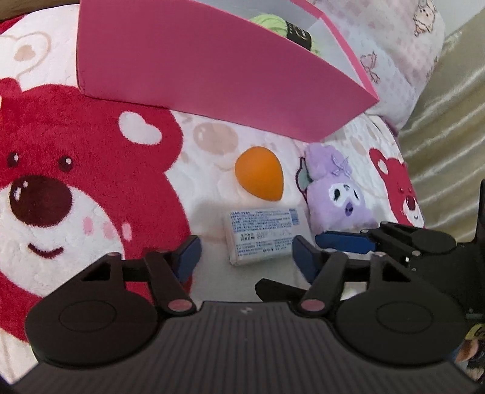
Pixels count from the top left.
Would it be false to say the purple plush toy is to the right of the white tissue packet @ x=262, y=235 from the camera's view? Answer in JSON.
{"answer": "no"}
To back away from the pink pillow @ x=391, y=45, should the gripper move toward the left or right side of the image? Answer in JSON.
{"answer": "left"}
If you push the purple plush toy toward the centre of the photo, on which side of it are you, right or left? Answer in JSON.
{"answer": "right"}
In a per-half count of items, which half's total, right or left, does the pink pillow @ x=391, y=45 not add to? Answer in JSON.
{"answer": "left"}
